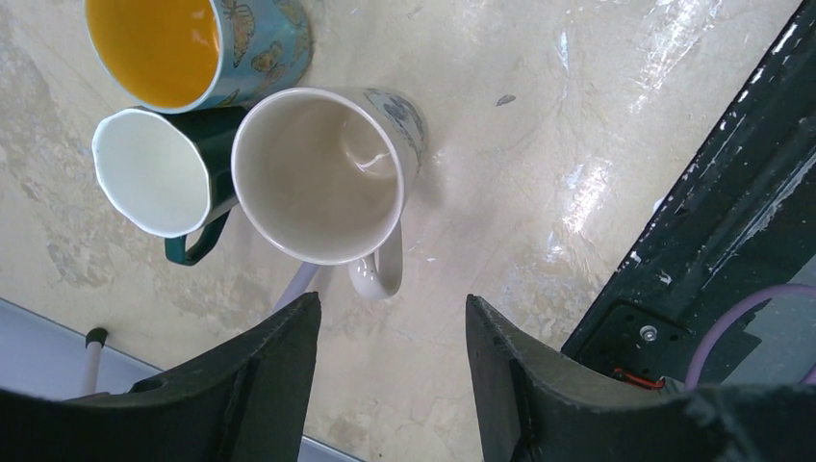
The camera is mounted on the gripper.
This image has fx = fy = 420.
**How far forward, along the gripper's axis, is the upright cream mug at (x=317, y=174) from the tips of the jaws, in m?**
0.133 m

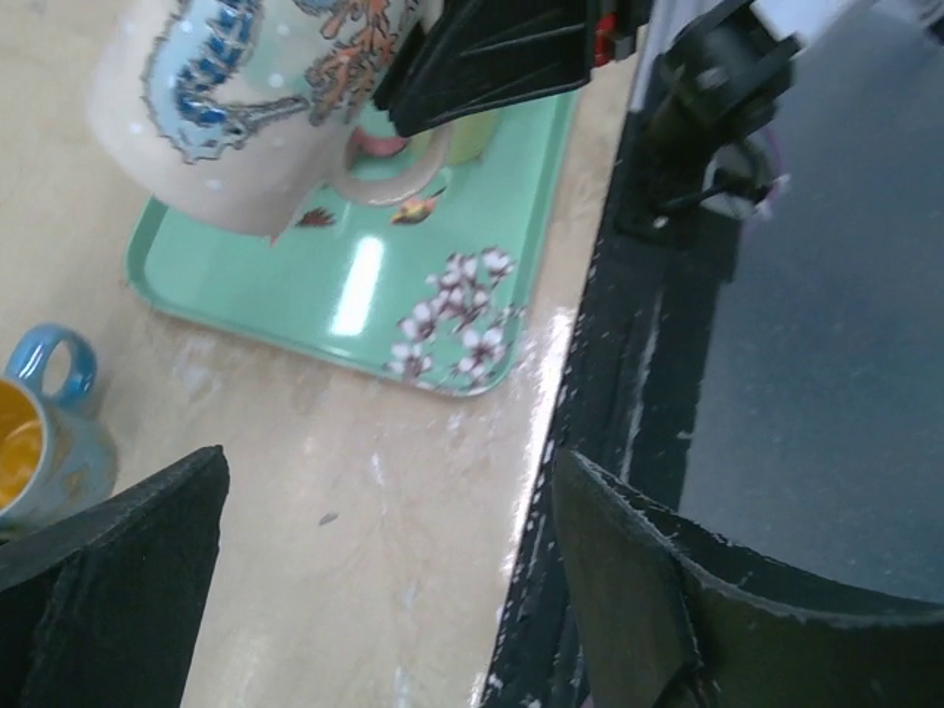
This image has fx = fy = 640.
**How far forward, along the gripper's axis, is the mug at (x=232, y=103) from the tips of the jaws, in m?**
0.113 m

